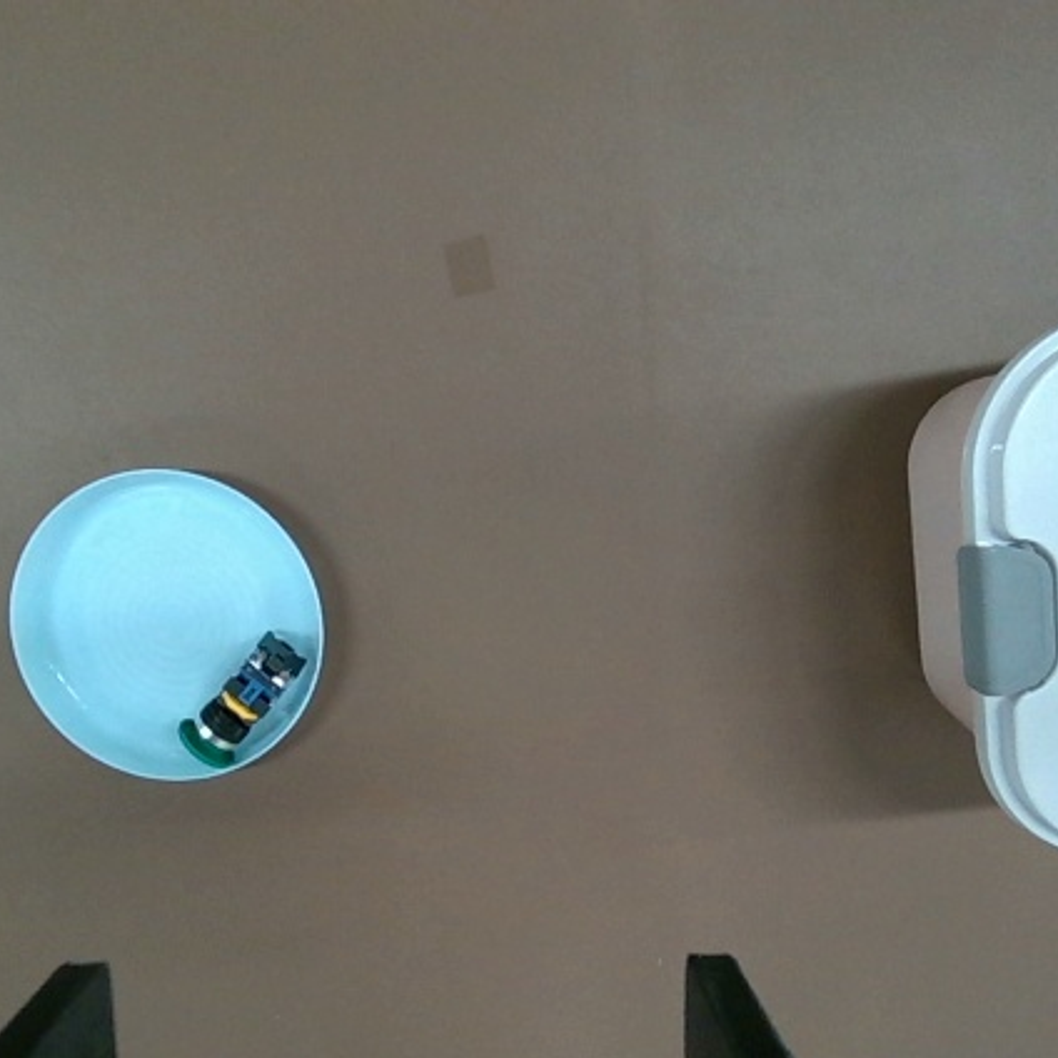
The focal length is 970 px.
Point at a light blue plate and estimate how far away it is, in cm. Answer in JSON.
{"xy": [111, 600], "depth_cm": 57.8}
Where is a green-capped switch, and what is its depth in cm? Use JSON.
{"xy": [243, 707], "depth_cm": 54.6}
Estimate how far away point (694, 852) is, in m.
0.590
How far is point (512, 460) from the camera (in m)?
0.551
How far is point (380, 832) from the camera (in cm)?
59.8
